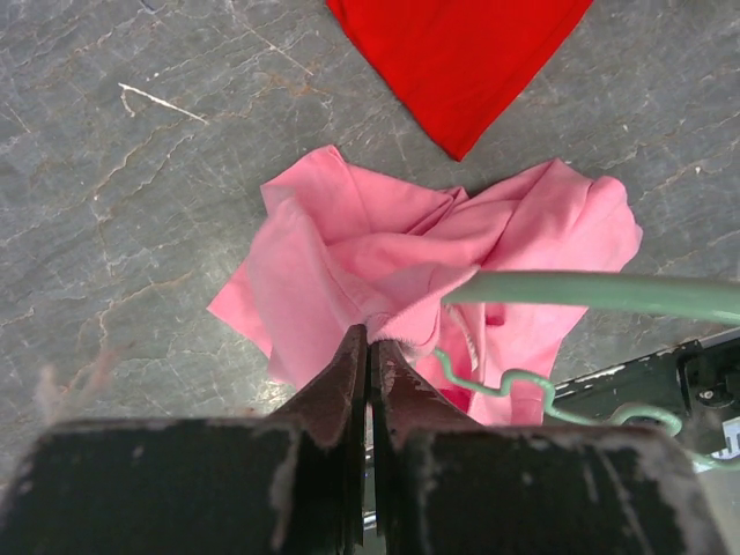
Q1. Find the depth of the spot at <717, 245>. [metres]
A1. 0.406

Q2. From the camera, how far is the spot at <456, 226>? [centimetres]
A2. 32.9

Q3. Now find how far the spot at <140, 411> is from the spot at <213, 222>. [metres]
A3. 0.164

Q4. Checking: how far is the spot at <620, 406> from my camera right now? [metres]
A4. 0.411

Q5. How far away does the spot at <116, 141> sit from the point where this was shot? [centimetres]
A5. 33.9

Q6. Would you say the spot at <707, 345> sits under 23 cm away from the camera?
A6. No.

